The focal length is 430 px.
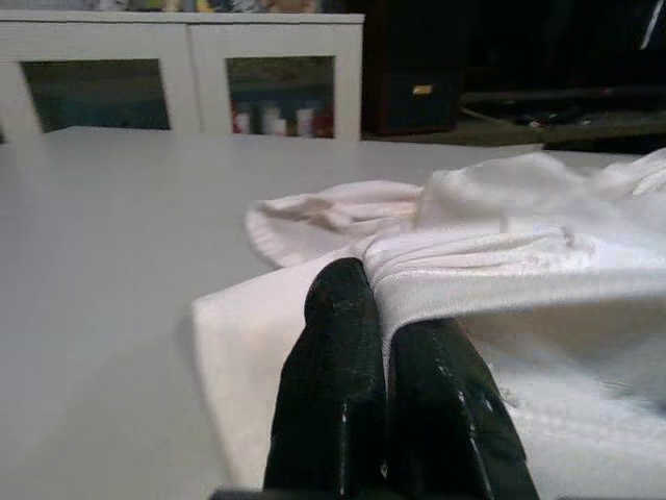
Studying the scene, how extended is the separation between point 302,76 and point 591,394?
96.6 centimetres

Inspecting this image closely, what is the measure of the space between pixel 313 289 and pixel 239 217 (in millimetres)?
316

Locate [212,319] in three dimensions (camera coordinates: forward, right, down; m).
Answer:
(0.220, -0.065, 0.034)

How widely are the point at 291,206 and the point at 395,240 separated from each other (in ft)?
0.863

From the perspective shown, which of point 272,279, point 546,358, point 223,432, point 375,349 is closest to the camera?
point 375,349

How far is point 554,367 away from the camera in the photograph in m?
0.088

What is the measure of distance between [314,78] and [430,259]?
961 millimetres

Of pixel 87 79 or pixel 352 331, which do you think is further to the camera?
pixel 87 79

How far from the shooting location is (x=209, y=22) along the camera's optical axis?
827mm

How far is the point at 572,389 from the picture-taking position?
89 millimetres

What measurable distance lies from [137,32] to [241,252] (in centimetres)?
71.1

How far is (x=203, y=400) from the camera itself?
190 millimetres

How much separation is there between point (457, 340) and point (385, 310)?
1.3 cm

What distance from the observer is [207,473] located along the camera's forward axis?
162mm

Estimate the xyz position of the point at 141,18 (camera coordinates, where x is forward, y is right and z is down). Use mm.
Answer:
(803, -378, -451)

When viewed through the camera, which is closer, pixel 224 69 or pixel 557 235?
pixel 557 235

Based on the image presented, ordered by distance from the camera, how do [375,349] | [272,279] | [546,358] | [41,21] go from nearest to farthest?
[375,349] < [546,358] < [272,279] < [41,21]

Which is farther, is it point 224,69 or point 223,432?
point 224,69

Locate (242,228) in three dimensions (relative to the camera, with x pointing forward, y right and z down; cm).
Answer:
(36.7, -8.2, -2.1)

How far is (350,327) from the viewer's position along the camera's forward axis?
2.62 inches

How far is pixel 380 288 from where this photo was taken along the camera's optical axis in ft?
0.261

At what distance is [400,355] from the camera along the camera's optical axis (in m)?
0.065

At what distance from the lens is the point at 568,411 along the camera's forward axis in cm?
8.7
